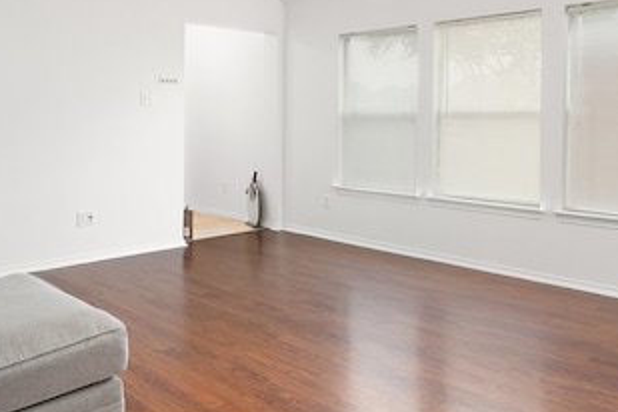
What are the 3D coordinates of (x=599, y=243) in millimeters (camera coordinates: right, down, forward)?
(2074, 234, 4692)

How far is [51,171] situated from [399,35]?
11.3 ft

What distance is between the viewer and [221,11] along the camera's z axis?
18.7ft

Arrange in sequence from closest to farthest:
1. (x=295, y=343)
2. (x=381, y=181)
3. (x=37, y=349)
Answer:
(x=37, y=349) < (x=295, y=343) < (x=381, y=181)

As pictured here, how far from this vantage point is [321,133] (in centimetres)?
631

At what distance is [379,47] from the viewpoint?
5850mm

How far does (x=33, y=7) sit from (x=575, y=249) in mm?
4582

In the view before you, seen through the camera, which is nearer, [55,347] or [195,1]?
[55,347]

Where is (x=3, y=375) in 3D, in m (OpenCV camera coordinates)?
(-0.94, 0.51, 1.78)

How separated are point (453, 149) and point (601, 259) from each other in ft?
4.65

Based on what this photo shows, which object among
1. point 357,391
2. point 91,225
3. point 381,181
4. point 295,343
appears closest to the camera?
point 357,391

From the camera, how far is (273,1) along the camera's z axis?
6251mm

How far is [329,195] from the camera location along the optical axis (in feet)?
20.8

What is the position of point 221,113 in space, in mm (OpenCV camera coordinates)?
(-1120, -1171, 7230)

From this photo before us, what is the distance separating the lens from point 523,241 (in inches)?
199

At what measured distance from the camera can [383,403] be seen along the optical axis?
284 centimetres

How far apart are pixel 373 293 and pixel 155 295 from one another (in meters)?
1.58

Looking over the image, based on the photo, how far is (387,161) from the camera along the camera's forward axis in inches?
232

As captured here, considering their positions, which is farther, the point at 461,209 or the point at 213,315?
the point at 461,209

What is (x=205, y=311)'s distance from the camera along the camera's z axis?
3.94 meters

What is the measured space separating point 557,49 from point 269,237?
326 centimetres

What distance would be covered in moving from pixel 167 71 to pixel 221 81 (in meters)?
1.90

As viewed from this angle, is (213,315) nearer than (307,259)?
Yes
